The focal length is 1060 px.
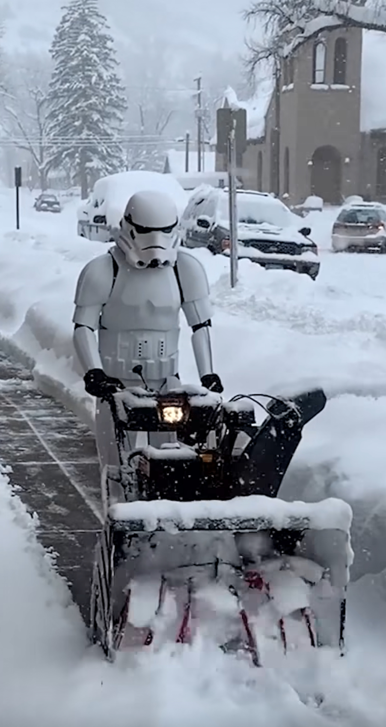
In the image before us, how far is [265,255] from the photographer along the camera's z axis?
50.6 feet

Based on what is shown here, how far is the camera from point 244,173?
36938 millimetres

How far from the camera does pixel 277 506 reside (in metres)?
3.21

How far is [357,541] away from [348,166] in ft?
107

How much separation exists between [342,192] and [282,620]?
3377cm

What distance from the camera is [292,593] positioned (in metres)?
3.21

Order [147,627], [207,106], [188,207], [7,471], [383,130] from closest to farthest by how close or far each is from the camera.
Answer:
1. [147,627]
2. [7,471]
3. [188,207]
4. [383,130]
5. [207,106]

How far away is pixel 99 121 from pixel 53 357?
34.6 metres

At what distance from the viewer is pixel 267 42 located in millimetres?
18047

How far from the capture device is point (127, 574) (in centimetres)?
316

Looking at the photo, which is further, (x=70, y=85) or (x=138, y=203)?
(x=70, y=85)

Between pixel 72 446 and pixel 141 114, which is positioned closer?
pixel 72 446

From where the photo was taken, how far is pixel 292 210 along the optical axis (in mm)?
33906

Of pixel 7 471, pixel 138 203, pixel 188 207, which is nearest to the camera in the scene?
pixel 138 203

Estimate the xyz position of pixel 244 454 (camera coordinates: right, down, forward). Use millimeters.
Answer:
(175, 305, 3557)

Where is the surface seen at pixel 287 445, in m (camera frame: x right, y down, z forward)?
(0.32, 0.28, 3.59)

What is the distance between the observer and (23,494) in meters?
5.98

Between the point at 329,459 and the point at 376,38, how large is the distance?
108 ft

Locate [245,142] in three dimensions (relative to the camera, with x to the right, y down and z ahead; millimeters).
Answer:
(608, -2540, 12156)

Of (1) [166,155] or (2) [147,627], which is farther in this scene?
(1) [166,155]

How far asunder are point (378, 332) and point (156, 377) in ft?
17.2

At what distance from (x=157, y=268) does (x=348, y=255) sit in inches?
713

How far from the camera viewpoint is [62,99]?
42125mm
